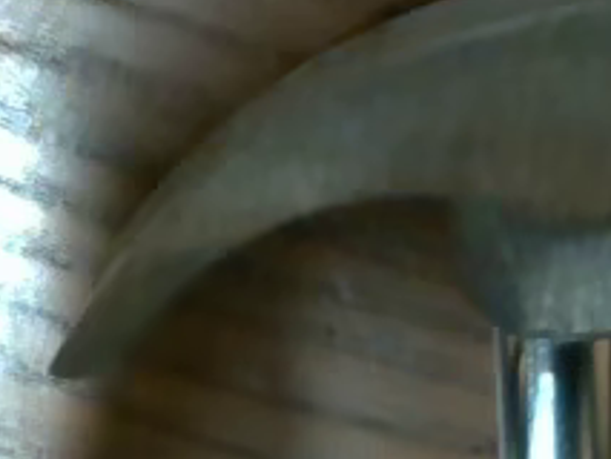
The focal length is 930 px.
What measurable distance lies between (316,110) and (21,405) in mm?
40

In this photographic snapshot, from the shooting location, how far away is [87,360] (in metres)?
0.082

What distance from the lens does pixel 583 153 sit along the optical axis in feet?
0.201

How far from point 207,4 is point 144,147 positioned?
0.040 ft

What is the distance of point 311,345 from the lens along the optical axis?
0.262ft

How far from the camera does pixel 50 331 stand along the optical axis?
82mm

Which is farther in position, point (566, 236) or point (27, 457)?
point (27, 457)

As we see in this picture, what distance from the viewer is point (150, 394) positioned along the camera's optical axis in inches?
3.28

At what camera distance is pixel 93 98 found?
73 millimetres

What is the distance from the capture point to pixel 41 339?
8.2cm

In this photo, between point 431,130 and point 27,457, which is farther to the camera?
point 27,457

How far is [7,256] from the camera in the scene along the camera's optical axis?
7.9 centimetres

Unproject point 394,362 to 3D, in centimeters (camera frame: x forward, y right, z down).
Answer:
(8.0, 0.8, 1.2)

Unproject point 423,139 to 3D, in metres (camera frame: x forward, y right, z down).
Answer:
(0.064, 0.008, -0.006)

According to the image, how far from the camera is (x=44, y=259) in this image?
0.259ft

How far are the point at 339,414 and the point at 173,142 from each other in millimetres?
28

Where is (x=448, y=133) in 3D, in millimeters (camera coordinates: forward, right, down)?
(63, 10, -6)

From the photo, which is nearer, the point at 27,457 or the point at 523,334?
the point at 523,334

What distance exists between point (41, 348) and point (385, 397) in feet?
0.099
